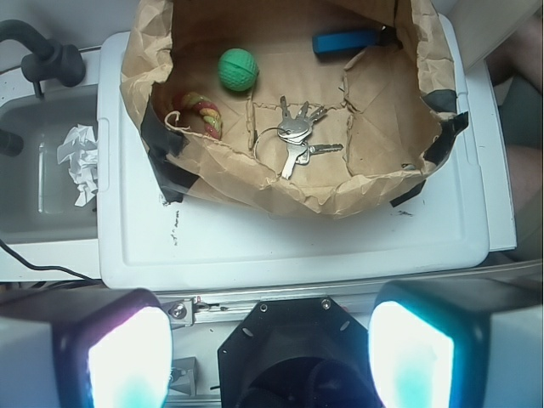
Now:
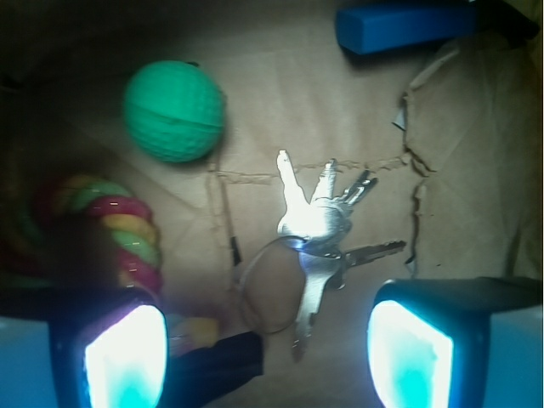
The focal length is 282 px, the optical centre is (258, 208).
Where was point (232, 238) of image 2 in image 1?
[255, 130]
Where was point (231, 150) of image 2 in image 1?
[259, 93]
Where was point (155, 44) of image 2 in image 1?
[231, 46]
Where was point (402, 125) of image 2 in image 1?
[343, 88]
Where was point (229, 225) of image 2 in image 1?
[254, 124]
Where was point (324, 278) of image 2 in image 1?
[297, 154]
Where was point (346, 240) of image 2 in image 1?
[311, 140]
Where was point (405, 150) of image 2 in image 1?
[344, 100]
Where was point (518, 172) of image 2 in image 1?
[408, 113]
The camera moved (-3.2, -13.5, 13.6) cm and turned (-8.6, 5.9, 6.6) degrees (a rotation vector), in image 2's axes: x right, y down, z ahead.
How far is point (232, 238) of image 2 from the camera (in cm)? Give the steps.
Same point in image 1: (255, 130)
Lens distortion: small
With the camera's turn undone = (255, 130) rotated by (8.6, -5.9, -6.6) degrees = (213, 84)
Disparity in y = 84 - 238 = -154 px
Pixels from centre = 84 - 208 = -124 px
Depth = (focal length × move down - pixels from centre × move ahead) / disparity = (282 × (-13.5) - (-124) × 13.6) / (-154) = (-3807 - (-1686.4)) / (-154) = -2120.6 / (-154) = 13.8 cm
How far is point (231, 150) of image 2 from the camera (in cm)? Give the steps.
Same point in image 1: (259, 93)
Lens distortion: small
With the camera's turn undone = (259, 93) rotated by (8.6, -5.9, -6.6) degrees = (212, 41)
Disparity in y = 41 - 150 = -109 px
Pixels from centre = 41 - 208 = -167 px
Depth = (focal length × move down - pixels from centre × move ahead) / disparity = (282 × (-13.5) - (-167) × 13.6) / (-109) = (-3807 - (-2271.2)) / (-109) = -1535.8 / (-109) = 14.1 cm
